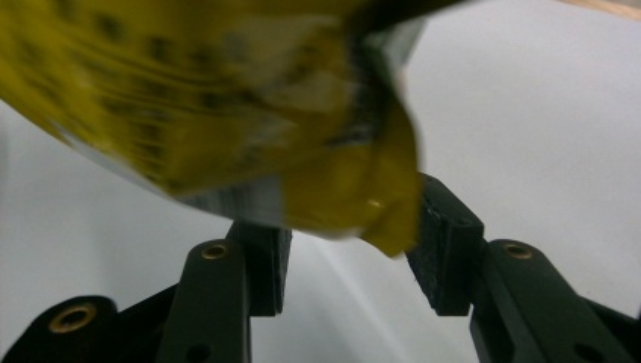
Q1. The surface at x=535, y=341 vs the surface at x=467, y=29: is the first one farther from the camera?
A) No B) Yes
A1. A) No

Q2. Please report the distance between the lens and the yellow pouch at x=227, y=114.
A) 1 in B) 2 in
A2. B) 2 in

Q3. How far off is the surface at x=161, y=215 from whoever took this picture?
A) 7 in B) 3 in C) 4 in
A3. A) 7 in

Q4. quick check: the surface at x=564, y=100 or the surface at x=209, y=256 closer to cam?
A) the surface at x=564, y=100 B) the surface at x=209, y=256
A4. B) the surface at x=209, y=256

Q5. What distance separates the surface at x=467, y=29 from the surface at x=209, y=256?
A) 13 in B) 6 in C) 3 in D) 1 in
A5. A) 13 in

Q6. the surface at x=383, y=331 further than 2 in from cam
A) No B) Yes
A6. B) Yes

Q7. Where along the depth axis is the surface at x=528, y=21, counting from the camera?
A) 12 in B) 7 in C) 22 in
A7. A) 12 in

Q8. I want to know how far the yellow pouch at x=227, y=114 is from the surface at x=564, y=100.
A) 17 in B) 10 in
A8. B) 10 in

